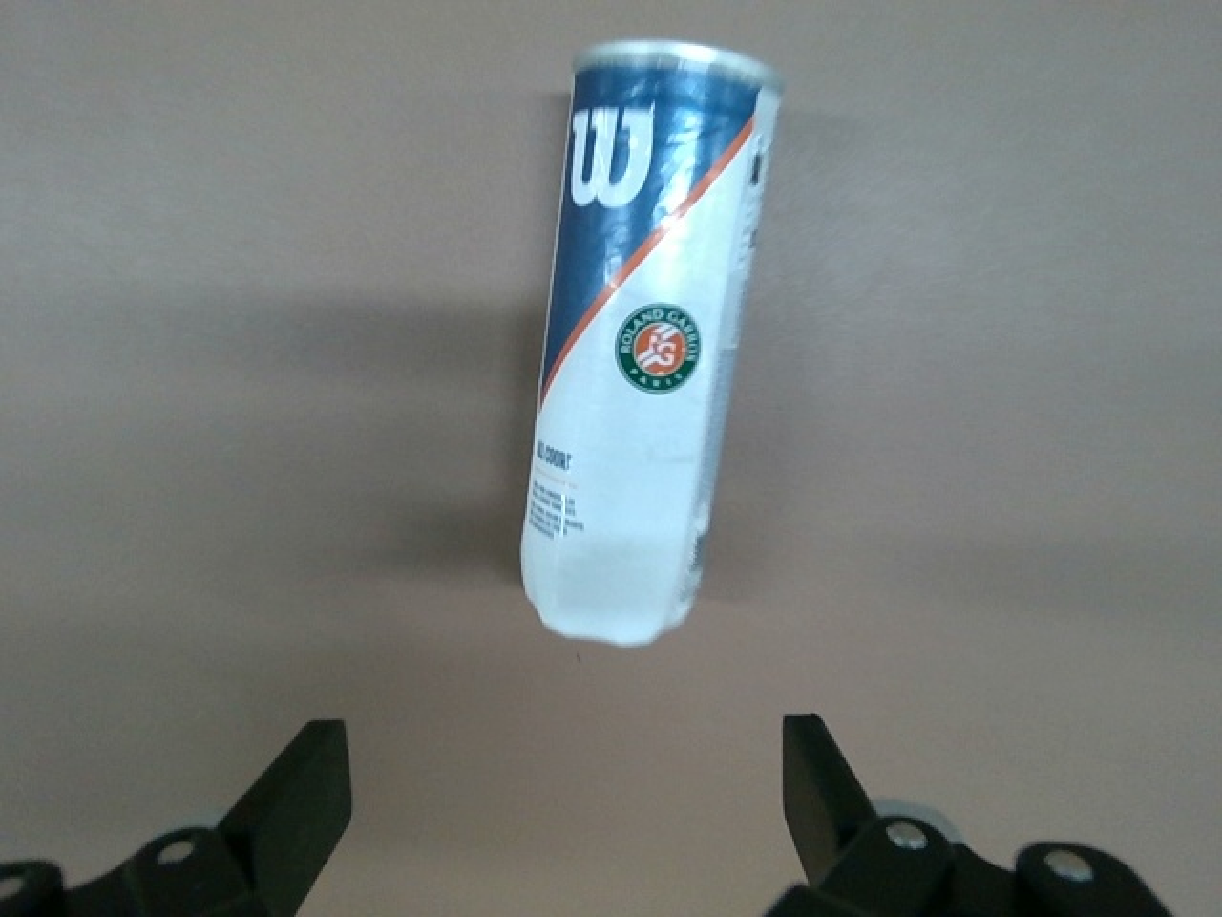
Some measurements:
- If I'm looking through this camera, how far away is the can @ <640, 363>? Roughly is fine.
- The can @ <640, 363> sits about 26 cm away.
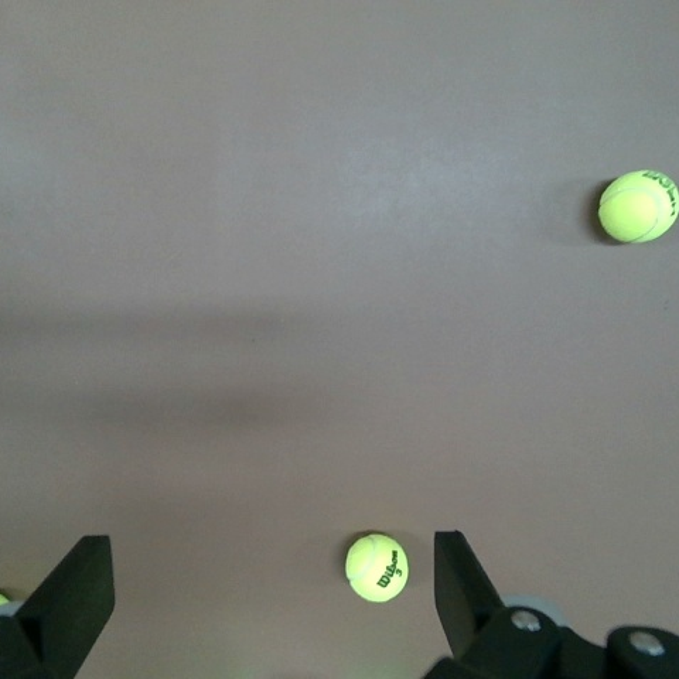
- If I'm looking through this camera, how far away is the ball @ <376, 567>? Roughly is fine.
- The ball @ <376, 567> sits about 57 cm away.
